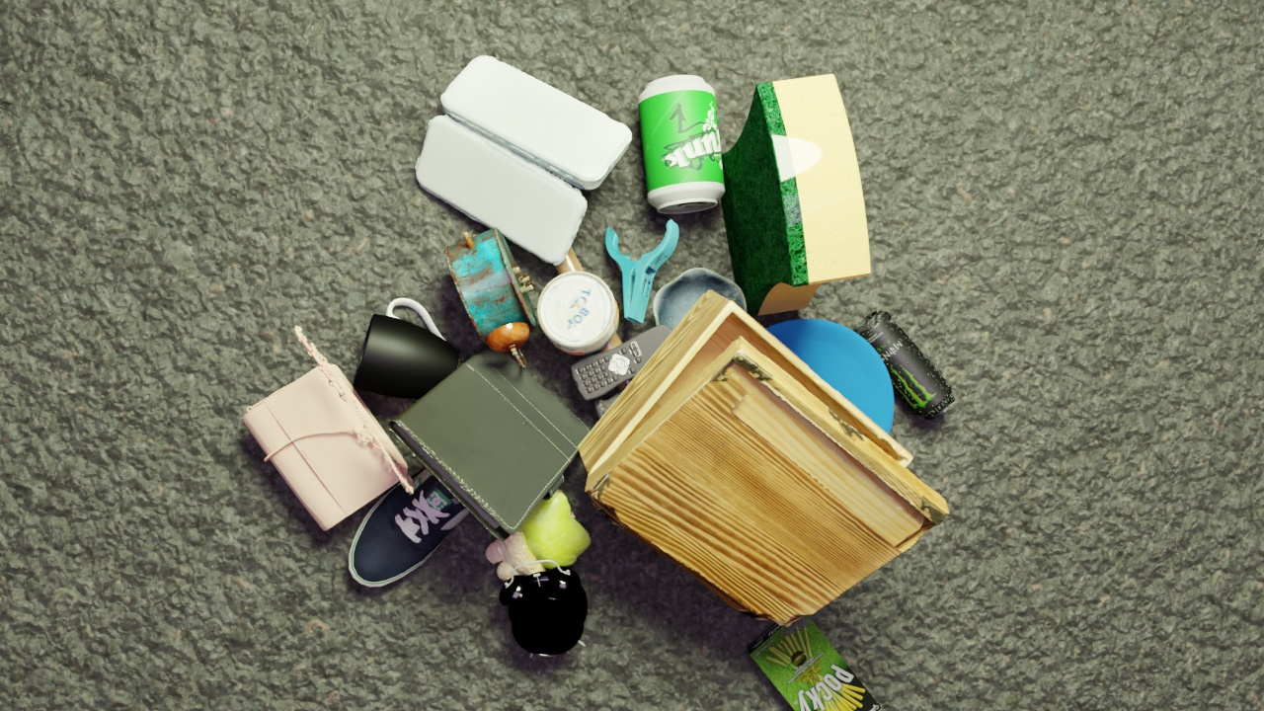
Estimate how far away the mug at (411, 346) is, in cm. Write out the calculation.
Opposite edges: (355, 388), (434, 324)
Real size ≈ 11.2 cm
Apparent size = √((434 − 355)² + (388 − 324)²) = 102 px
Focal length ≈ 910 px
Distance from the camera = focal length × real size / apparent size = 910 × 11.2 / 102 = 99.9 cm
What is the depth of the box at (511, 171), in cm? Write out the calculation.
Opposite edges: (441, 94), (600, 184)
Real size ≈ 20.1 cm
Apparent size = √((600 − 441)² + (184 − 94)²) = 183 px
Distance from the camera = focal length × real size / apparent size = 910 × 20.1 / 183 = 100.0 cm
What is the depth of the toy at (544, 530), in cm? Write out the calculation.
Opposite edges: (499, 578), (575, 515)
Real size ≈ 11.1 cm
Apparent size = √((575 − 499)² + (578 − 515)²) = 99 px
Distance from the camera = focal length × real size / apparent size = 910 × 11.1 / 99 = 102.0 cm
